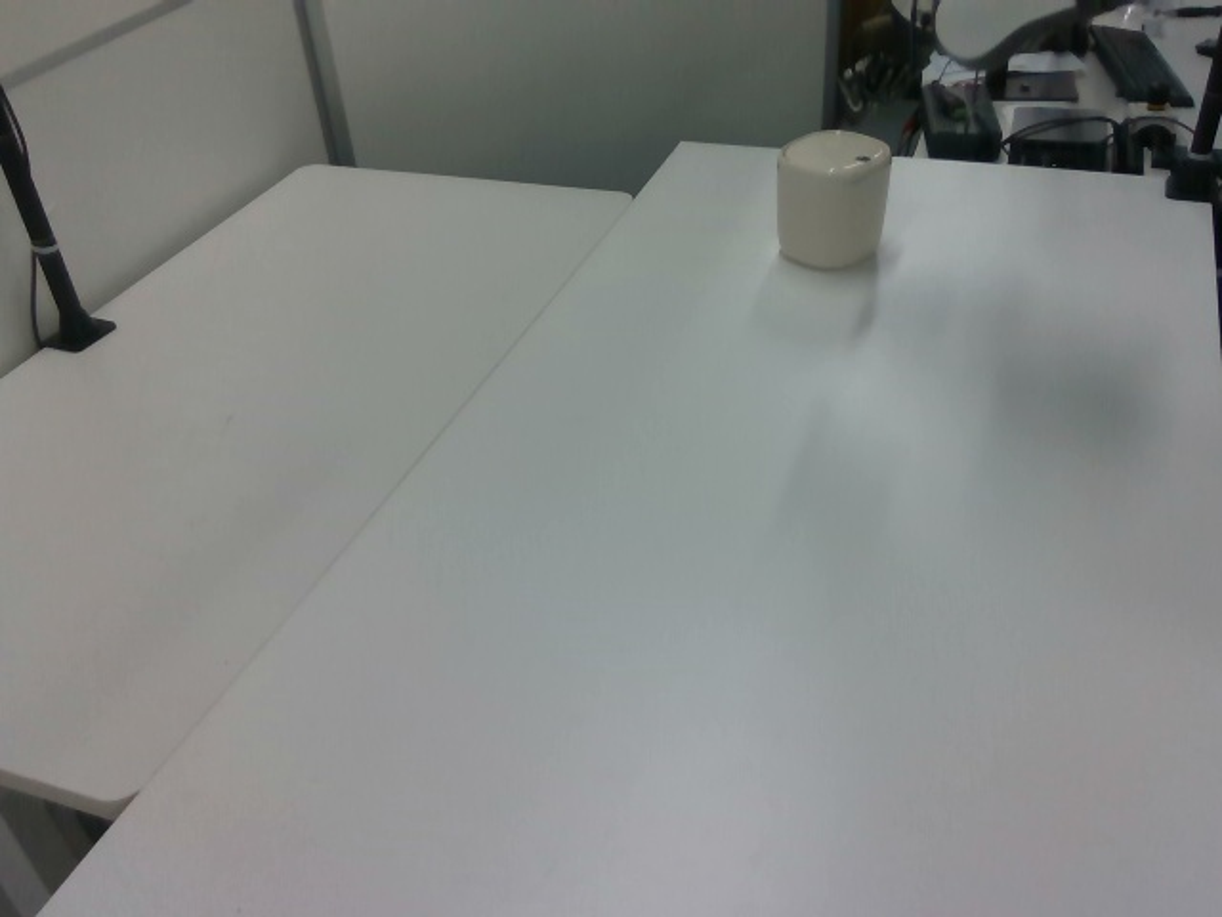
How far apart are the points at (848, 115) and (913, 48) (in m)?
0.145
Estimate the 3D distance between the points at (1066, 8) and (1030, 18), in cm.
3.3
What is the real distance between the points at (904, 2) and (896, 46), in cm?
5.4
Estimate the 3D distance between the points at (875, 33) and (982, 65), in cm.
20.8
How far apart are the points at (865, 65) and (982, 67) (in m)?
0.215
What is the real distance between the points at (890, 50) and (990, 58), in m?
0.197
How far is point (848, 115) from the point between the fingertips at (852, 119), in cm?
1.8
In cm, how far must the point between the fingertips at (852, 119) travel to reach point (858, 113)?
2.4
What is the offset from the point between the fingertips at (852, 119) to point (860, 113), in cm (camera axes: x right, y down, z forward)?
0.4, 0.1, -2.6
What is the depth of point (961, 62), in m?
1.113
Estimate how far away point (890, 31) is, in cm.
125.5
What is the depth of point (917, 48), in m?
1.255
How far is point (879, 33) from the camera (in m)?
1.271
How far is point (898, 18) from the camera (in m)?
1.254
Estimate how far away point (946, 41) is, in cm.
110.5
